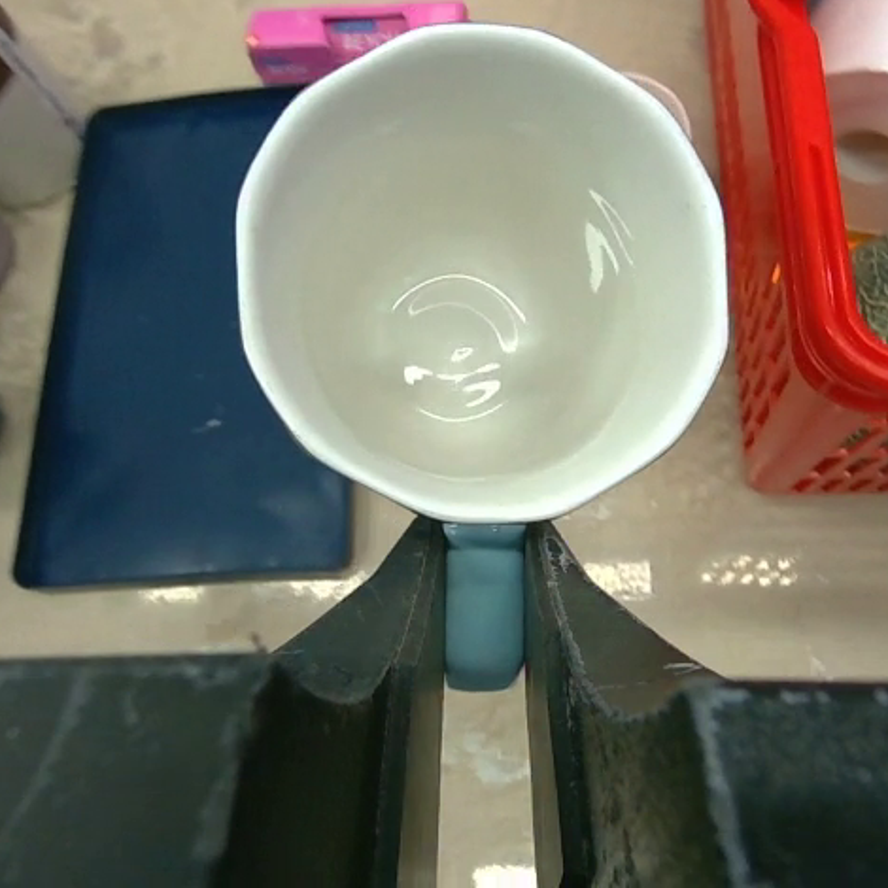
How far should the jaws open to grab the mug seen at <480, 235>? 8.1 cm
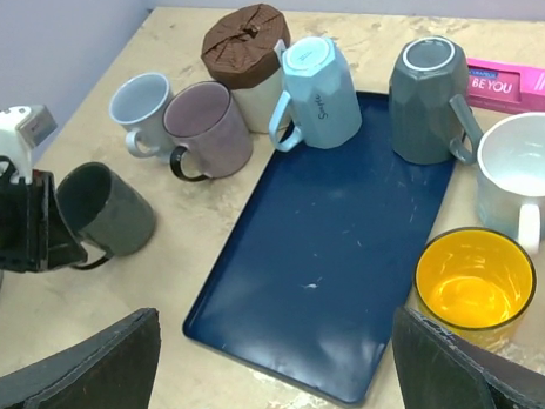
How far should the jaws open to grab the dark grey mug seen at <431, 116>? 7.3 cm
